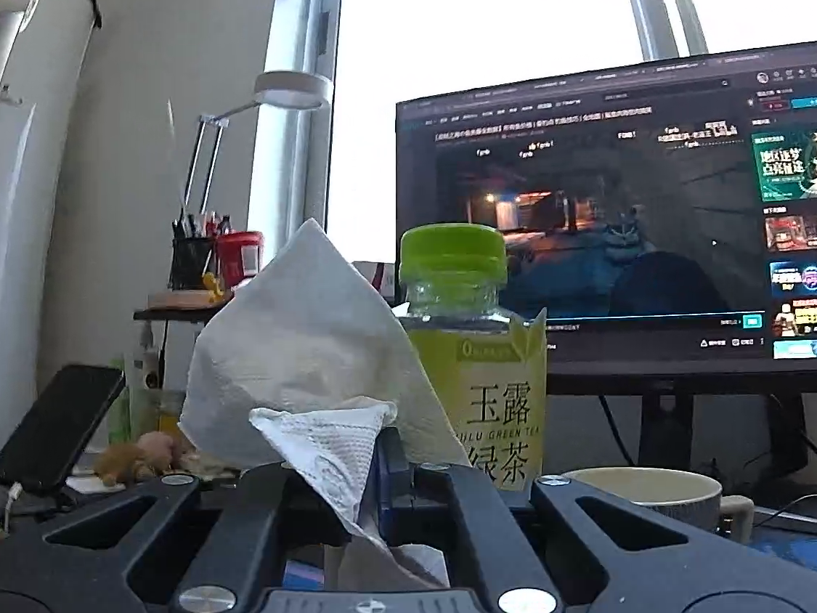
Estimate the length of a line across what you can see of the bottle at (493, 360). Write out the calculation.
Real size ≈ 9.1 cm
Opposite edges: (427, 226), (541, 456)
Apparent size = √((541 - 427)² + (456 - 226)²) = 257 px
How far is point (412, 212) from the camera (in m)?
0.61
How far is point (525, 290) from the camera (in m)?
0.54
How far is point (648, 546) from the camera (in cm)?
6.8
